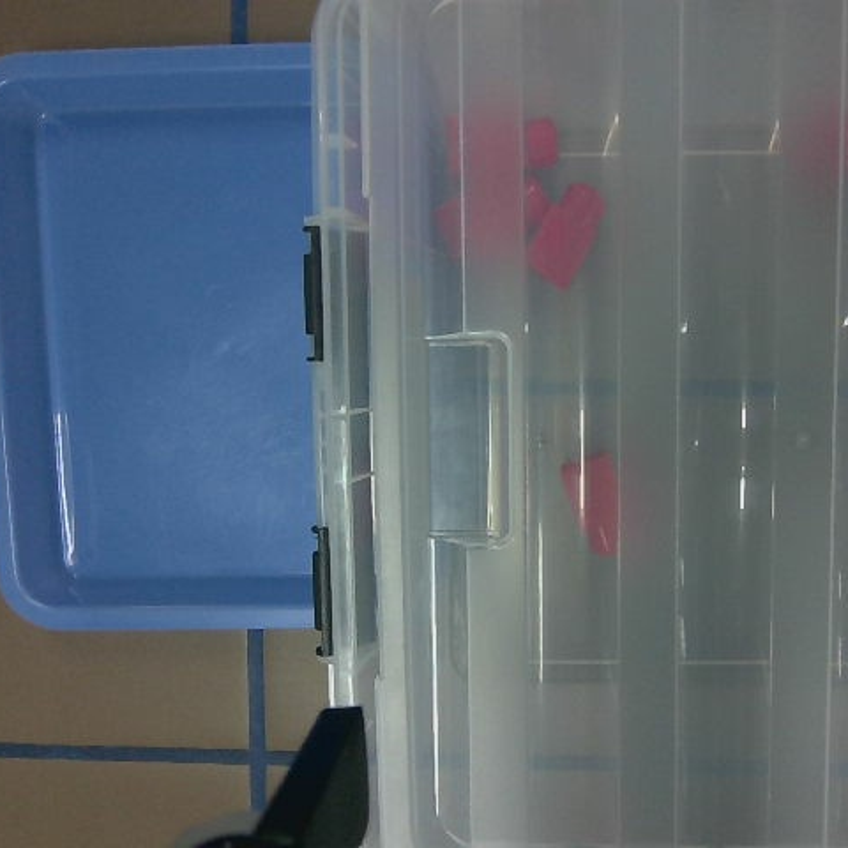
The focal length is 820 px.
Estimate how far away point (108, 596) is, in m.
0.496
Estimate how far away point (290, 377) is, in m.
0.492
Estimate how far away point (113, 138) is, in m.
0.481
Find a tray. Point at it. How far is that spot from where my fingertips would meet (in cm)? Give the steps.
Where the fingertips would meet: pixel (610, 721), depth ≈ 16.0 cm
Tray: pixel (156, 355), depth ≈ 49.3 cm
Forward = object depth − fingertip depth = 49.3 − 16.0 = 33.3 cm
Right of the fingertips ≈ -24.8 cm
Down from the fingertips ≈ -10.0 cm
Distance = √(forward² + right² + down²) = √(33.3² + (-24.8)² + (-10.0)²) = 42.7 cm
